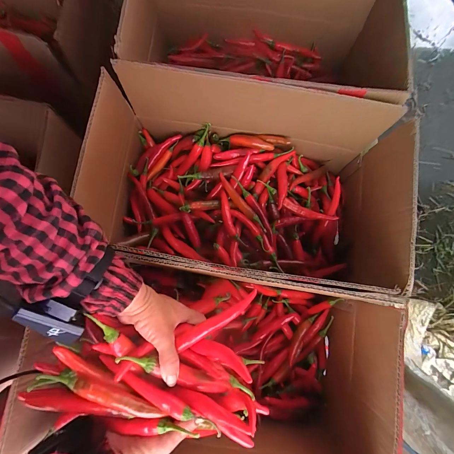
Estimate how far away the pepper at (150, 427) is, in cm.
31.9
